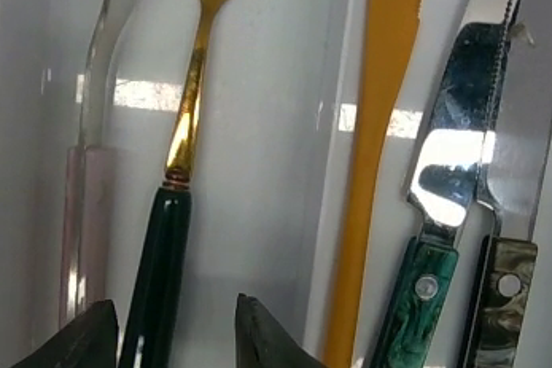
Q1. to reach the knife at (509, 179) do the jaws go right? Answer yes or no.
A1. yes

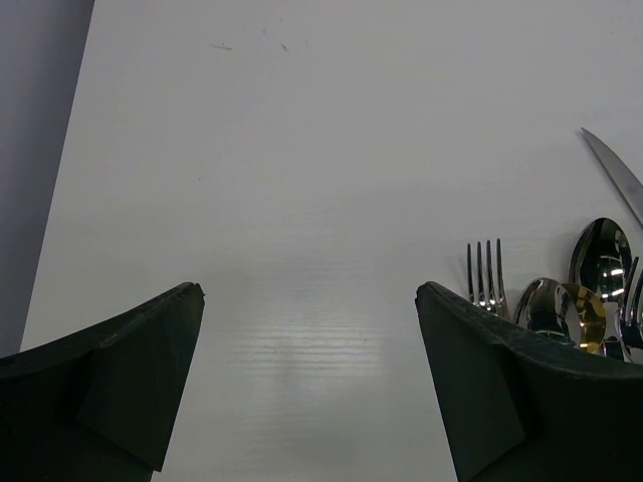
Q2. to reach the silver knife at (628, 181) do the jaws go right? Answer yes or no.
A2. yes

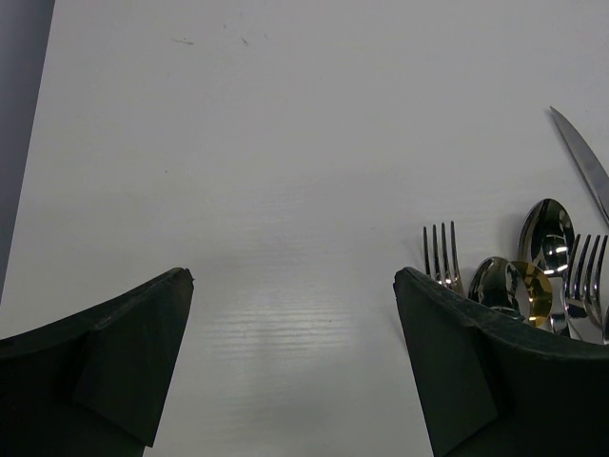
Q3. to reach the fork at (455, 281) do the jaws go right? Answer yes or no.
A3. yes

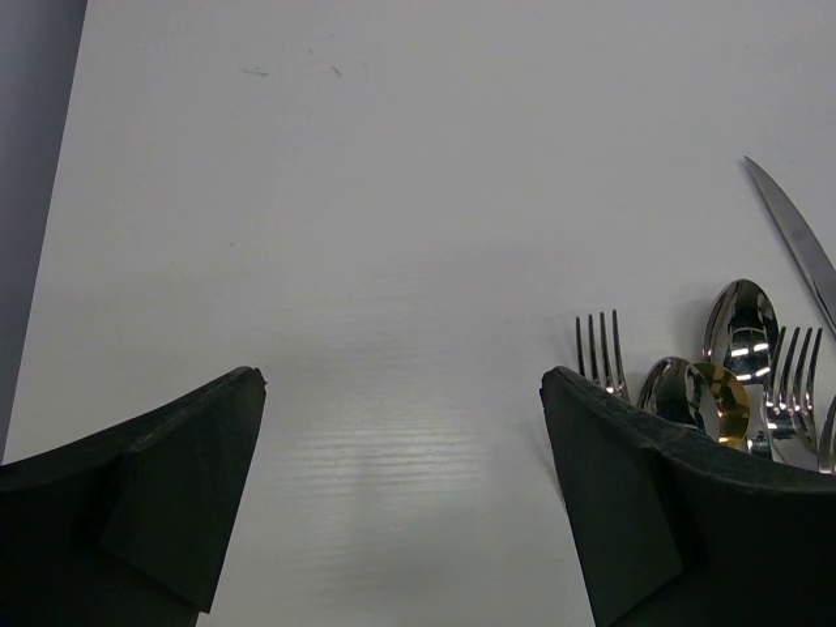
Q4. to reach the silver knife at (811, 257) do the jaws go right? Answer yes or no.
A4. yes

